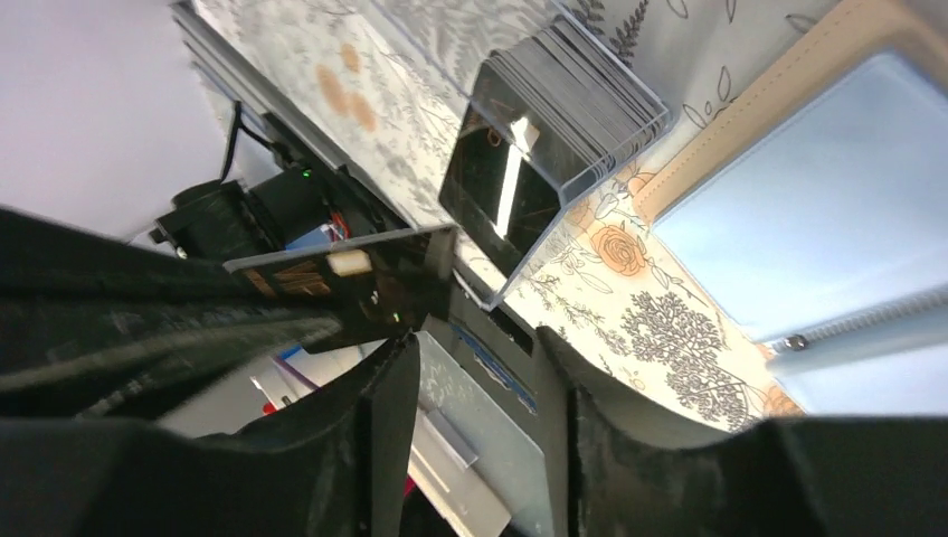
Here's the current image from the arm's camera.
[request] How far does the hand need to go straight ahead to be even with the tan card holder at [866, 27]? Round it.
[reply] 4 centimeters.
[request] Horizontal alignment with the tan card holder requires moving which way, left or right?
[reply] Right.
